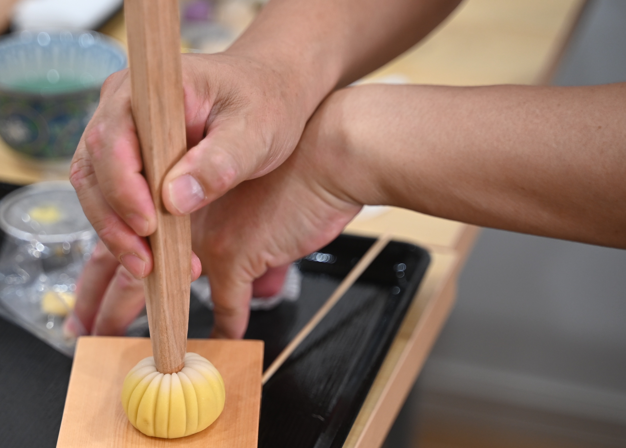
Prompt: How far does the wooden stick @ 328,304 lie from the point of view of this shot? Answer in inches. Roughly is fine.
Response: Around 19 inches.

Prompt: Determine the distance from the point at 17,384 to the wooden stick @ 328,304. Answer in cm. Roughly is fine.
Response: 15 centimetres

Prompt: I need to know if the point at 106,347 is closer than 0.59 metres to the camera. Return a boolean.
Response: true

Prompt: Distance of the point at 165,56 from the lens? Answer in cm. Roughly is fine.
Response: The depth is 32 centimetres.

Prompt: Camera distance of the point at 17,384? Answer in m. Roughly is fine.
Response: Depth: 0.42 metres.

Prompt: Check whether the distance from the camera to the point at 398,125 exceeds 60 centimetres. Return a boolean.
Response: false

